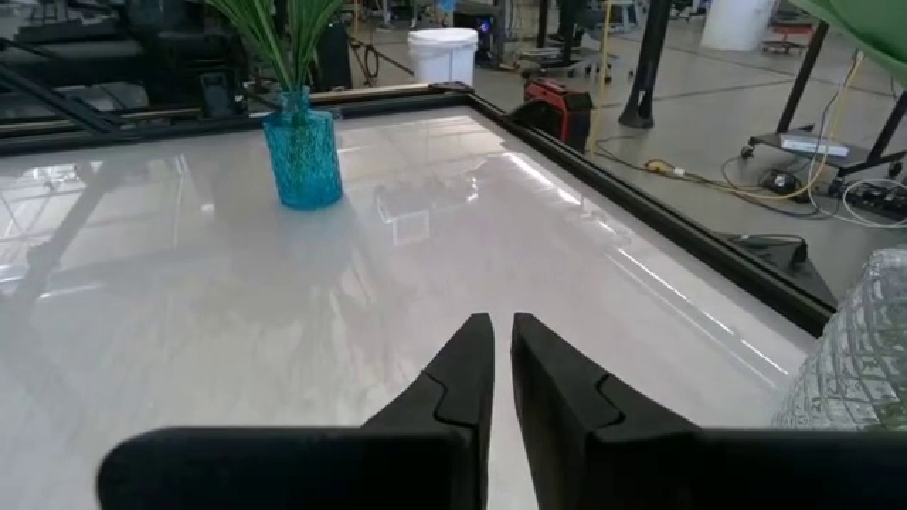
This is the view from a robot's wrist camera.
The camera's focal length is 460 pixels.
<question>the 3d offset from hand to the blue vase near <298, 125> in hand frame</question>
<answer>Left: 160 millimetres / up: 22 millimetres / forward: 338 millimetres</answer>
